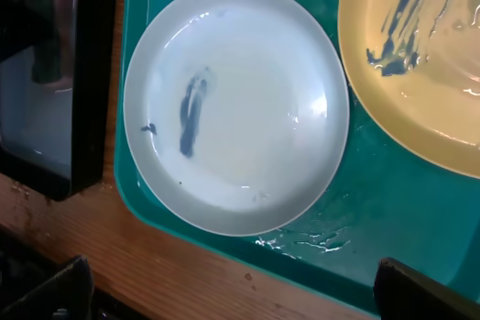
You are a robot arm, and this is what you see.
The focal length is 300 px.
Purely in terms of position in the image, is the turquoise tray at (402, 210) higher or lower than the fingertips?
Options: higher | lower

higher

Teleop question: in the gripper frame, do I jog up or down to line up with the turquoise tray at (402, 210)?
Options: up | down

down

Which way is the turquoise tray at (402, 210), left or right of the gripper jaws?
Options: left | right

right

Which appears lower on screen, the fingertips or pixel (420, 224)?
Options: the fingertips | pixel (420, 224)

the fingertips

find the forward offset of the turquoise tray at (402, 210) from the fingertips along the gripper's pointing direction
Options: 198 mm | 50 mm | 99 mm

99 mm

